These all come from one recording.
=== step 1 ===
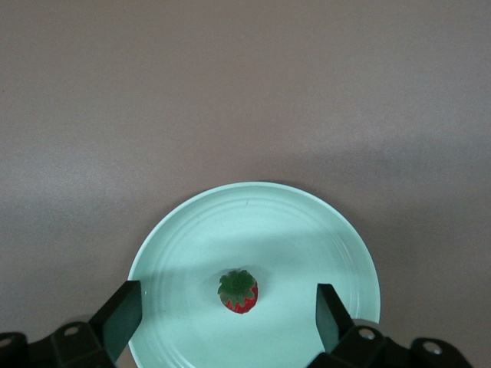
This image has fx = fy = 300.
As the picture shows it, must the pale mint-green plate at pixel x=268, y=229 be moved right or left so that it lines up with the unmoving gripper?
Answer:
Left
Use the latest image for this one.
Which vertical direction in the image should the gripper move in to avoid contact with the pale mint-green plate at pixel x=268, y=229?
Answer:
Down
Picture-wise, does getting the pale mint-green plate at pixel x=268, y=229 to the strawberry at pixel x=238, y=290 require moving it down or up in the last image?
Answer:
Down
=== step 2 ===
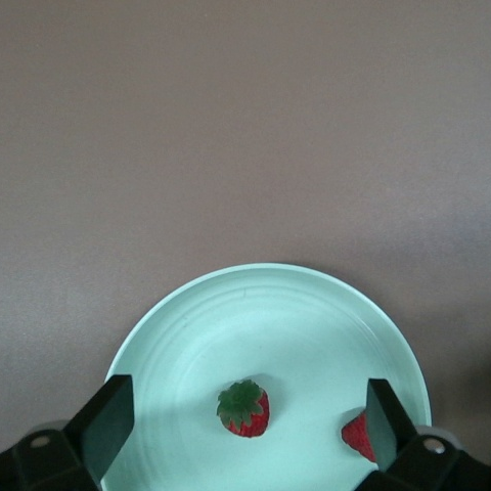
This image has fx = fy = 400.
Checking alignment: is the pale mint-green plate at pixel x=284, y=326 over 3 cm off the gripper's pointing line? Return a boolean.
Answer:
False
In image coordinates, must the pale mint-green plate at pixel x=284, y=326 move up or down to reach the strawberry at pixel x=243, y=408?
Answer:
Down
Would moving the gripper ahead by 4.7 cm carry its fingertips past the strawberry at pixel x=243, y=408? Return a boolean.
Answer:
False
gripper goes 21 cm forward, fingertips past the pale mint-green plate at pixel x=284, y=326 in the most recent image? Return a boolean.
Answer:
True
